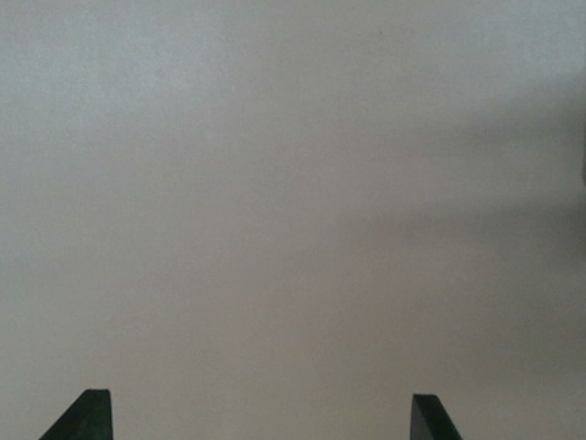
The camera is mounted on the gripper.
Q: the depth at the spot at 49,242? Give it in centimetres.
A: About 61.6 cm.
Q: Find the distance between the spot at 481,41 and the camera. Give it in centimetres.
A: Approximately 55.6 cm.
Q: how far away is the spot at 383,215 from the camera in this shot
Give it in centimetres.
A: Roughly 60.2 cm.
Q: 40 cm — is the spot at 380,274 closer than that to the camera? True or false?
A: false
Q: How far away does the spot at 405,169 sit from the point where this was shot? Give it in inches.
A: About 23.2 in from the camera.
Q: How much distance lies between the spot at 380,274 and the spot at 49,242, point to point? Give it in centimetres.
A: Approximately 40.6 cm.
